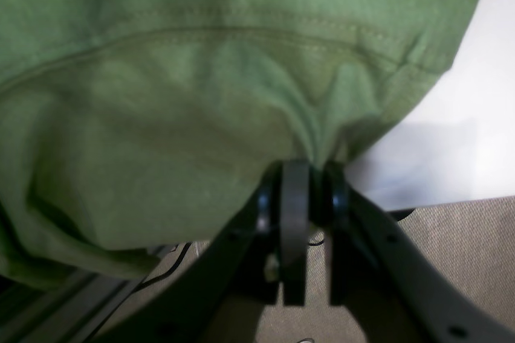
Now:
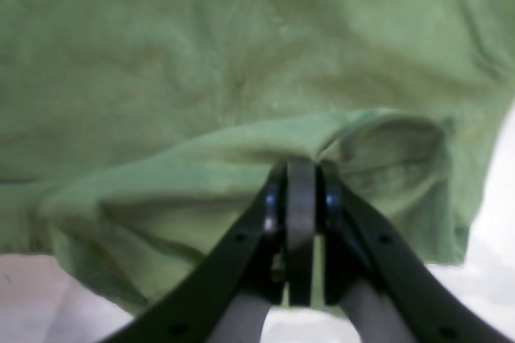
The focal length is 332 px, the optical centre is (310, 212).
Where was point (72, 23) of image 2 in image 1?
out of view
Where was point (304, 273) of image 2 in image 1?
on the gripper
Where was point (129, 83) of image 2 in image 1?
out of view
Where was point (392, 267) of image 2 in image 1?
on the gripper
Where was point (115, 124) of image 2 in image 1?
out of view
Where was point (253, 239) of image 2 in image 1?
on the gripper
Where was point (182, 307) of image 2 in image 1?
on the gripper
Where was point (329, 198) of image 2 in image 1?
on the gripper
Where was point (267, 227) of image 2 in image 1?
on the gripper
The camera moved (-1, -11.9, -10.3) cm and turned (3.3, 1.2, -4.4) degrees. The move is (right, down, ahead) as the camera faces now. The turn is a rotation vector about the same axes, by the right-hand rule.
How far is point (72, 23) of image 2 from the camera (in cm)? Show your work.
Same point in image 1: out of view, so can't triangulate
Estimated depth: about 14.2 cm
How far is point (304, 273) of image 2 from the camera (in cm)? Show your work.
Same point in image 1: it moves with the camera, so can't triangulate
Estimated depth: about 9.2 cm
